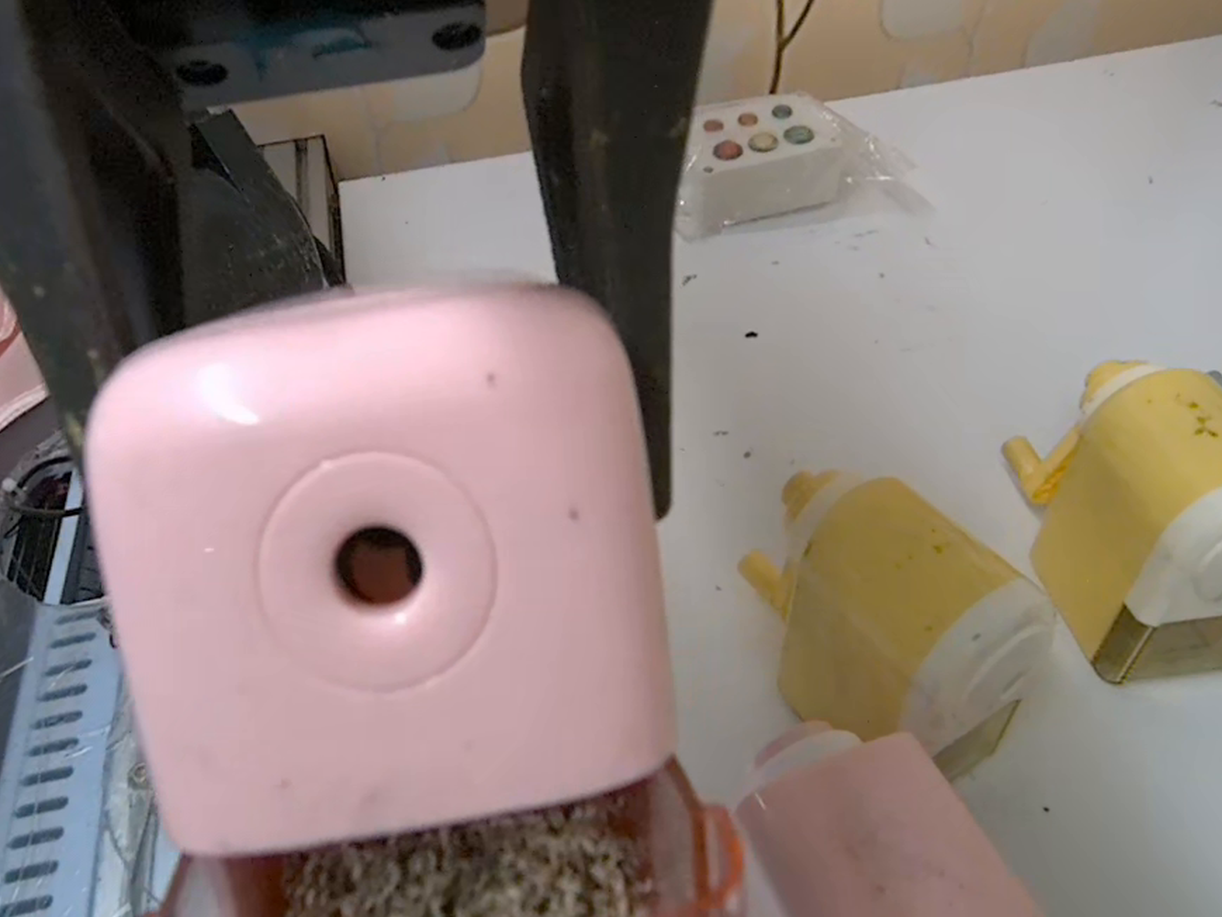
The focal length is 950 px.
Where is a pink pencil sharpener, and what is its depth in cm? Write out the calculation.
Position in the image: (364, 464)
Edges: (112, 604), (653, 518)
Apparent size = √((653 − 112)² + (604 − 518)²) = 548 px
Real size ≈ 5.0 cm
Distance from the camera = focal length × real size / apparent size = 950 × 5.0 / 548 = 8.7 cm
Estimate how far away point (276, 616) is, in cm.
8.4
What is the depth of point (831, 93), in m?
0.688
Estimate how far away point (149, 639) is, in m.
0.085
